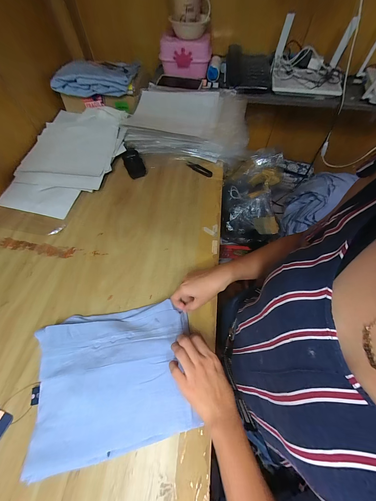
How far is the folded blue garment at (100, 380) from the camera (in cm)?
32.6
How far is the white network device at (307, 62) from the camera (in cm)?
65.1
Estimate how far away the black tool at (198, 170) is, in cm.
60.3
